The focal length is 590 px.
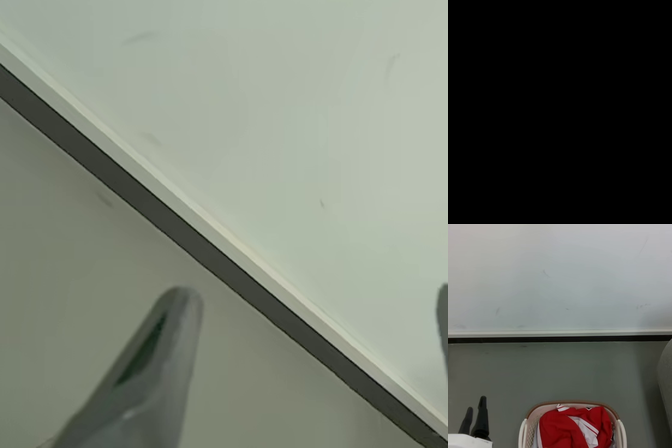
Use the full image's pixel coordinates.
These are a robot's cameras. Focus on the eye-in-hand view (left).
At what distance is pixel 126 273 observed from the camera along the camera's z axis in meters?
0.740

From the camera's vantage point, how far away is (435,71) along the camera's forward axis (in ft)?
1.972

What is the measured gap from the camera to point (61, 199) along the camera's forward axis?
0.742 metres

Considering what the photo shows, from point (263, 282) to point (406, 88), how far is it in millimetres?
328

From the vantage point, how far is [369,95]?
2.090ft

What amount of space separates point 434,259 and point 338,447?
0.987 ft

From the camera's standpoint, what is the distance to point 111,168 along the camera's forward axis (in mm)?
785

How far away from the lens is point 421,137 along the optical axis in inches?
25.34

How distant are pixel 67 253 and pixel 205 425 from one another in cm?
25.5

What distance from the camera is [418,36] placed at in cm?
58.8

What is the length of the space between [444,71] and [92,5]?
1.269 feet

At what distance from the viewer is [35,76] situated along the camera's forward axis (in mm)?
734

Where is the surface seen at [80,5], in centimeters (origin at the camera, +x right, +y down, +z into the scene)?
(-15.2, -23.9, 67.9)

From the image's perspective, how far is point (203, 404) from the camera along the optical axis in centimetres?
70.0

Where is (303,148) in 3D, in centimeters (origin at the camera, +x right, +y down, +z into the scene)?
(9.6, -9.0, 69.5)

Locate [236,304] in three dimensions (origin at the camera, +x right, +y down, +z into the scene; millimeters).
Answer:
(22, 115, 839)
